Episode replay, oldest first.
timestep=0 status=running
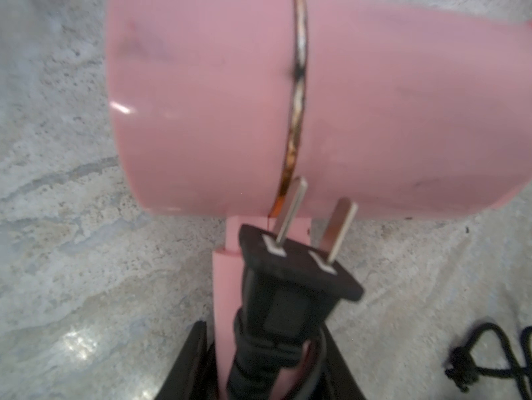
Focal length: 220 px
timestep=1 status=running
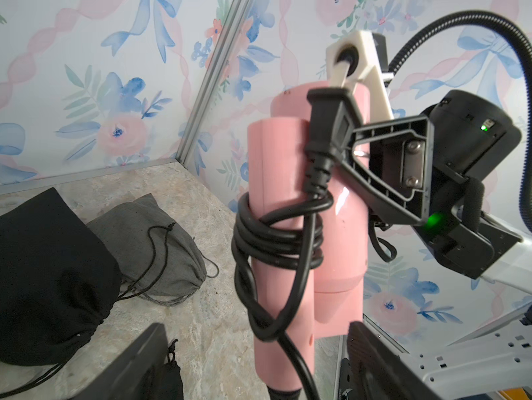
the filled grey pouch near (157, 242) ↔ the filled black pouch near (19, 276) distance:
183 mm.
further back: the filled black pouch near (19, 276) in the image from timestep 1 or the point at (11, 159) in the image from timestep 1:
The point at (11, 159) in the image from timestep 1.
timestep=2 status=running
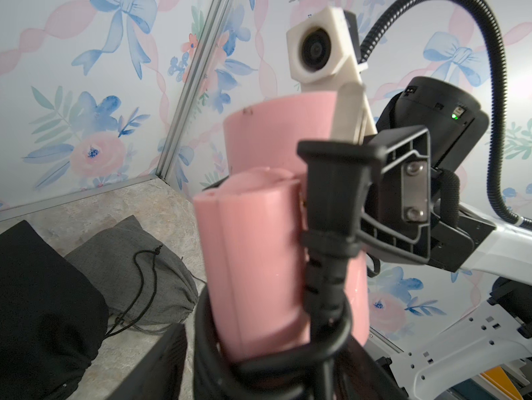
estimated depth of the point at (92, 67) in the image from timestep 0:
104 mm.
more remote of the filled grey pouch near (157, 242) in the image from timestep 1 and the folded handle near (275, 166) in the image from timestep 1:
The filled grey pouch.
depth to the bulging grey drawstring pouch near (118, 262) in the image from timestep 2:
370 mm.
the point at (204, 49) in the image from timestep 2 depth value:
631 mm.
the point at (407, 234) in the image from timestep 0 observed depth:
120 mm.
